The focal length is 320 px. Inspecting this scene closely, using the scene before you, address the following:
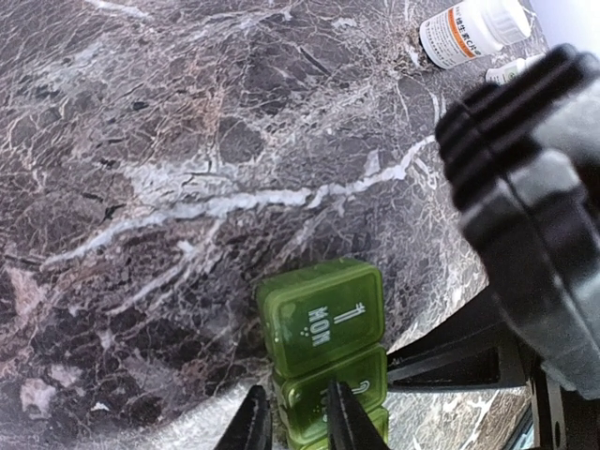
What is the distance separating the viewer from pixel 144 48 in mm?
88

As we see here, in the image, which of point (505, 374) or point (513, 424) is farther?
point (513, 424)

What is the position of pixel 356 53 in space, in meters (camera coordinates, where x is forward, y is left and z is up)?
(0.130, -0.029, 0.078)

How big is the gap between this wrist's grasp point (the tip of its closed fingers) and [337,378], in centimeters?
1.3

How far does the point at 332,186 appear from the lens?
123 millimetres

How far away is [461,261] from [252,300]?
0.127m

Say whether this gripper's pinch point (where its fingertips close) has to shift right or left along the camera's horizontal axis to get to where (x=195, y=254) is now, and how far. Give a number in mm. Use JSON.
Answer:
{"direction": "left", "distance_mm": 33}

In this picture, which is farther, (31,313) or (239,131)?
(239,131)

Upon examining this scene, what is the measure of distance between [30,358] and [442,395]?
20.9cm

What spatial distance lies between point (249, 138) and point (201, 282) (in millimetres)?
51

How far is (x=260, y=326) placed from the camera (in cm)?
10.9

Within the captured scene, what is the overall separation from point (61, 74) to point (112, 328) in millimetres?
82

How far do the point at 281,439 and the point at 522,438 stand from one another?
389mm

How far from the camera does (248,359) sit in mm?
107

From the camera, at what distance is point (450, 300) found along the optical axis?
0.538 feet

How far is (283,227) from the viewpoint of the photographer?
4.47 inches

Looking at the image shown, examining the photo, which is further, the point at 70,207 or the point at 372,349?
the point at 372,349

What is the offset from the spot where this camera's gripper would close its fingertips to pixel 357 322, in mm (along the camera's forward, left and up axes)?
(6, -18, 24)

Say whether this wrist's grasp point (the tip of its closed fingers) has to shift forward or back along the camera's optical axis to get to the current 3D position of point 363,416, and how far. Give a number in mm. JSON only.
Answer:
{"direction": "back", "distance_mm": 22}

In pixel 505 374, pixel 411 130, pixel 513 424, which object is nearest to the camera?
pixel 505 374

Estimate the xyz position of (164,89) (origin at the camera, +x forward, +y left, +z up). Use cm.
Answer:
(9.2, 4.1, 4.4)

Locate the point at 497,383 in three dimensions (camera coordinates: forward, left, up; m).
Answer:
(0.108, -0.089, -0.068)

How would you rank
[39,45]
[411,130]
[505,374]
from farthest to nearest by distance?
[411,130], [505,374], [39,45]

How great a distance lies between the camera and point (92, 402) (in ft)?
0.264

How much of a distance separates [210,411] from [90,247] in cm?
7.0

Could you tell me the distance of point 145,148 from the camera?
90 millimetres

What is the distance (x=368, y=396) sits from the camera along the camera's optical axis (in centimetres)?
10.3
